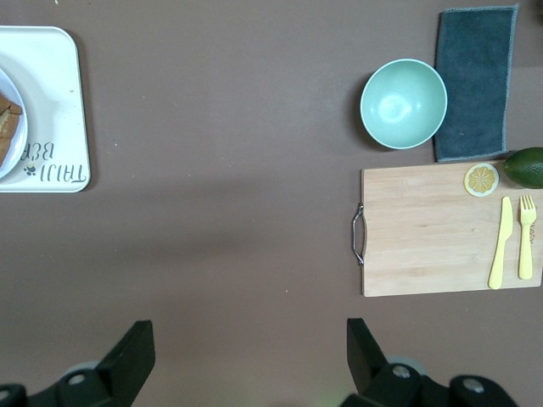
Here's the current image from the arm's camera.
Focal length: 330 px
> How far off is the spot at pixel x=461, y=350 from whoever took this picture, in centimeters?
~63.2 cm.
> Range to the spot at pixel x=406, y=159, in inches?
~22.1 in.
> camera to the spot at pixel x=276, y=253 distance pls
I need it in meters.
~0.595 m.
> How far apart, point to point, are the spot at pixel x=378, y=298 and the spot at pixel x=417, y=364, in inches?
~6.5 in.
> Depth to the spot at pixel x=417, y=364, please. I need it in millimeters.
~638 mm.
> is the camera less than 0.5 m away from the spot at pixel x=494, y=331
No.
